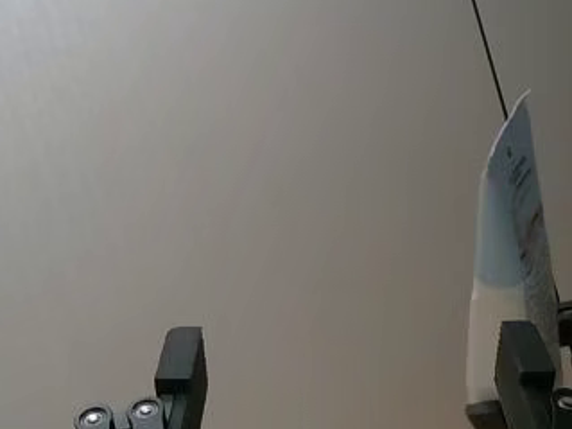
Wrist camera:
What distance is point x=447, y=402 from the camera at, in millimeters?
579 mm
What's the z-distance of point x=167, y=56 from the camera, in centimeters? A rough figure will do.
52 cm
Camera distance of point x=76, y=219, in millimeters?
482 mm
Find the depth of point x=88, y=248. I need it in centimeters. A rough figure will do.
48 cm
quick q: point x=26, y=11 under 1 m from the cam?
Yes
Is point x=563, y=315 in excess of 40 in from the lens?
No
